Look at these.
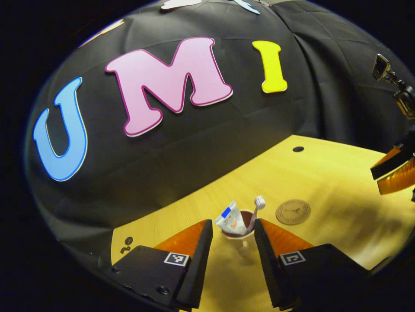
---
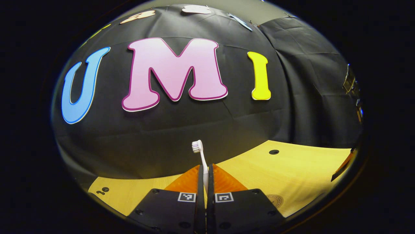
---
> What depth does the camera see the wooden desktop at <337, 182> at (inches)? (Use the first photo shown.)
10.5 inches
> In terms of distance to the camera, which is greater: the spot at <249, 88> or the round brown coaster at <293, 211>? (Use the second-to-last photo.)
the spot at <249, 88>
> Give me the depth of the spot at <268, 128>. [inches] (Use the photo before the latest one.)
22.2 inches
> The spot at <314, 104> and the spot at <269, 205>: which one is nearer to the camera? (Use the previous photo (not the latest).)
the spot at <269, 205>
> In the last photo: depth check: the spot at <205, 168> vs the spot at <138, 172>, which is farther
the spot at <138, 172>
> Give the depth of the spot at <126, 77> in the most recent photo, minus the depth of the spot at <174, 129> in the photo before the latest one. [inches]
-7.5 inches
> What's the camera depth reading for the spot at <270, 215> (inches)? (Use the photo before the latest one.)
11.6 inches
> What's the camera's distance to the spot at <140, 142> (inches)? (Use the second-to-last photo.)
15.3 inches
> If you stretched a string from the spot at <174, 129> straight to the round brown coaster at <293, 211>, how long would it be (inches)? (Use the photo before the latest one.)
16.9 inches
